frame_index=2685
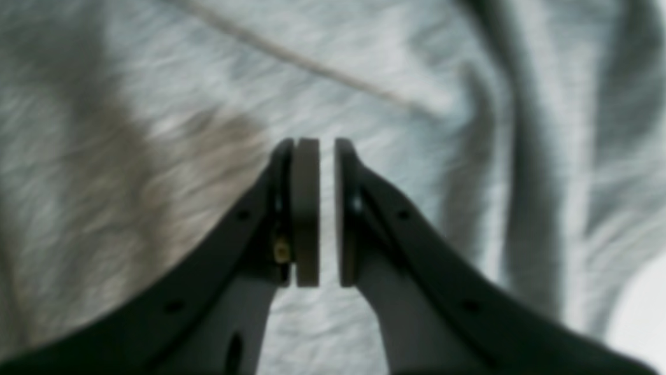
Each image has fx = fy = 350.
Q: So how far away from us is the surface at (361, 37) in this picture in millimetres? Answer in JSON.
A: {"answer_mm": 165}
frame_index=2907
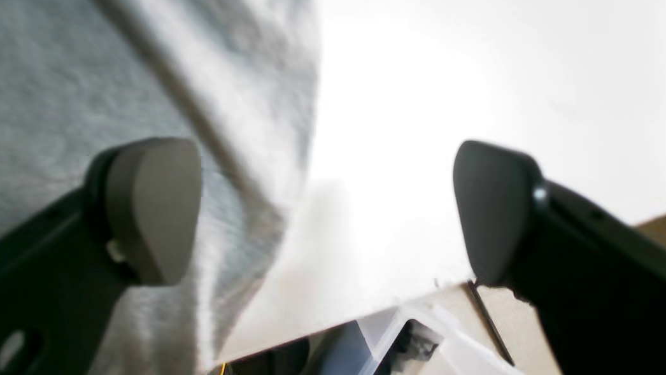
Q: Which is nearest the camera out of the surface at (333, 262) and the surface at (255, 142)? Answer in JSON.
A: {"answer": "surface at (255, 142)"}
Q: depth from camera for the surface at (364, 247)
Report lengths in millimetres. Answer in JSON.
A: {"answer_mm": 187}
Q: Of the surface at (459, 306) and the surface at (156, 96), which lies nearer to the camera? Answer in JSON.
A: {"answer": "surface at (156, 96)"}
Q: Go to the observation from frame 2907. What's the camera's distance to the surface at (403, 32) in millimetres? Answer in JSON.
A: {"answer_mm": 178}
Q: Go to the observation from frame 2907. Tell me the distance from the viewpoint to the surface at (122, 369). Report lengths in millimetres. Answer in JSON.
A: {"answer_mm": 158}
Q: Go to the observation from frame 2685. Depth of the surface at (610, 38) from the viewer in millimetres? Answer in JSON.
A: {"answer_mm": 175}
